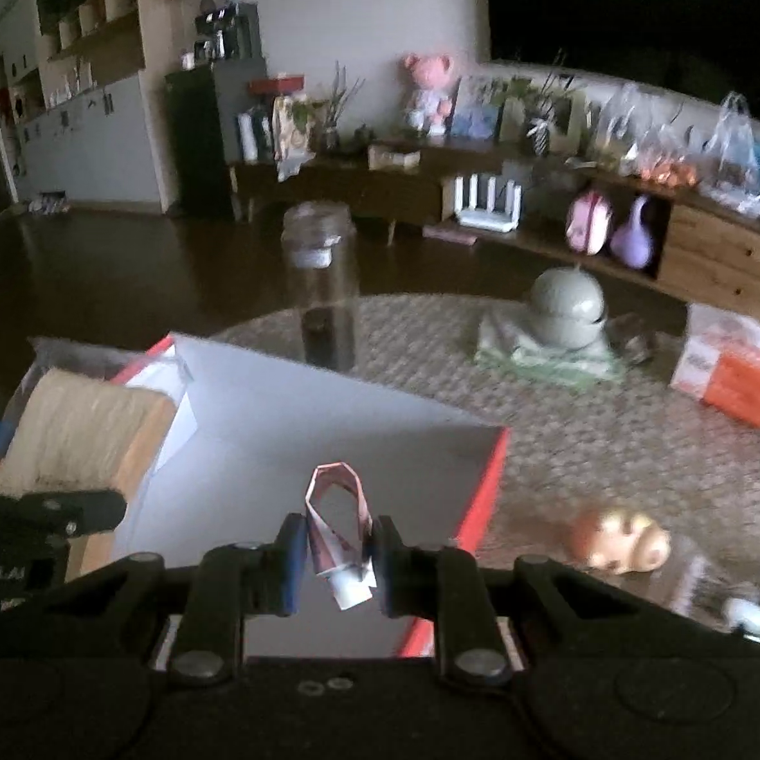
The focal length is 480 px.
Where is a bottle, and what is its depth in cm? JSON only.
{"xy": [317, 240], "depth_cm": 38.5}
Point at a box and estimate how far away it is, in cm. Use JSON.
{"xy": [274, 419], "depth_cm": 37.7}
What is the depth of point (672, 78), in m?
1.05
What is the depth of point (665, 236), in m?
1.23
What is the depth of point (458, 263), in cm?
180.2
